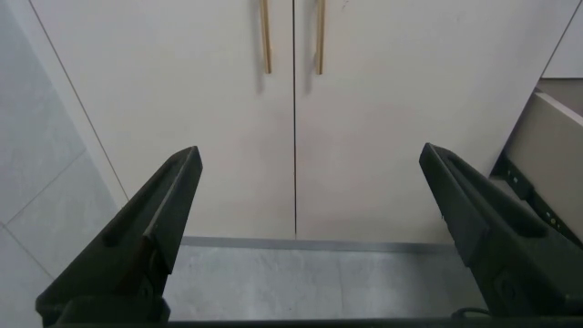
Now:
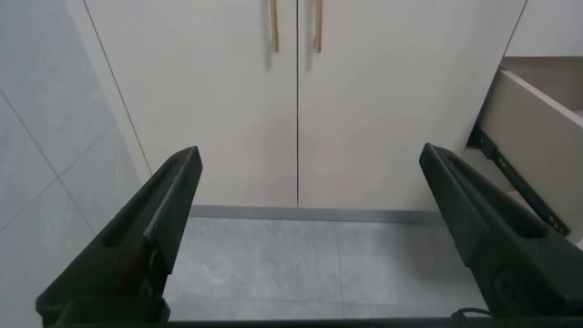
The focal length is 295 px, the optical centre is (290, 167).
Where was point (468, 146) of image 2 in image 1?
[493, 175]
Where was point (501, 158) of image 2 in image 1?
[537, 200]
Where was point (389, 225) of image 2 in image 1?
[398, 255]
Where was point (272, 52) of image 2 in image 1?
[264, 73]
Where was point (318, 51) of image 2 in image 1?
[319, 72]
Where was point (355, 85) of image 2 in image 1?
[363, 109]
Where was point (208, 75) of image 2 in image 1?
[189, 98]
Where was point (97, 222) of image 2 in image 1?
[61, 270]
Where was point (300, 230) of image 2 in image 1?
[298, 261]
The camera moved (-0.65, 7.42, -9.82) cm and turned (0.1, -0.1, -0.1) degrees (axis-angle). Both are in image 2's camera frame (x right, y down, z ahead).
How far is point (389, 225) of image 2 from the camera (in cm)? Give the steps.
In image 1: (398, 255)
Lens distortion: small
Corrected for the turn = (398, 255) rotated by (-0.1, 0.1, 0.1) degrees = (398, 256)
Shift in y = 256 - 225 = 31 px
Pixels from centre = 256 - 167 = 89 px
Depth = (focal length * move down - pixels from centre * move ahead) / shift = (295 * 7.42 - 89 * (-9.82)) / 31 = (2188.9 - (-873.98)) / 31 = 3062.88 / 31 = 98.8 cm
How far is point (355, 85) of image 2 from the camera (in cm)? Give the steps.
In image 1: (363, 109)
Lens distortion: small
Corrected for the turn = (363, 109) rotated by (-0.1, 0.1, 0.1) degrees = (364, 110)
Shift in y = 110 - 85 = 25 px
Pixels from centre = 110 - 167 = -57 px
Depth = (focal length * move down - pixels from centre * move ahead) / shift = (295 * 7.42 - (-57) * (-9.82)) / 25 = (2188.9 - 559.74) / 25 = 1629.16 / 25 = 65.2 cm
